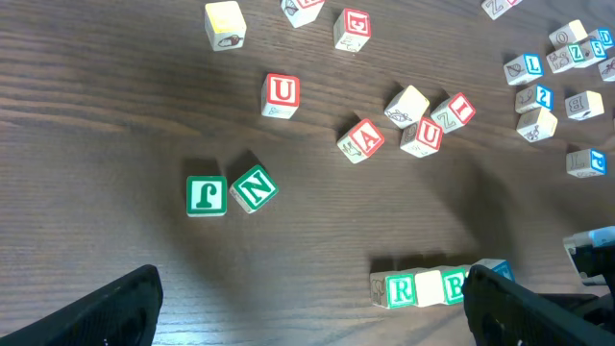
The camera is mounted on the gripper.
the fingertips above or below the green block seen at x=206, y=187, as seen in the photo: below
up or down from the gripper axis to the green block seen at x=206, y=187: down
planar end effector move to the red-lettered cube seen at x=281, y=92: 26 mm left and 13 mm up
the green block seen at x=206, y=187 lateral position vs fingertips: 82 mm left
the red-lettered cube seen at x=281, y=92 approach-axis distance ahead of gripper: 219 mm
